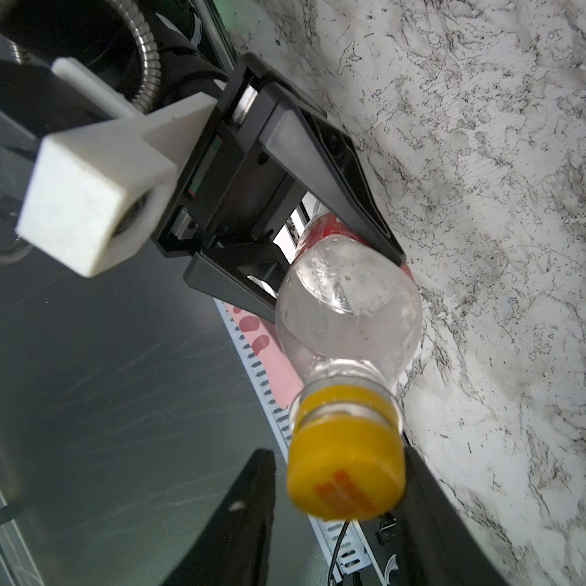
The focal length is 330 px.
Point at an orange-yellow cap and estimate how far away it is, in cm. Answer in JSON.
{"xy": [346, 470], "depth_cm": 7.5}
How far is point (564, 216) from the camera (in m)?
0.314
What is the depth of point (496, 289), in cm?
32.6
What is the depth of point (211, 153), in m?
0.147
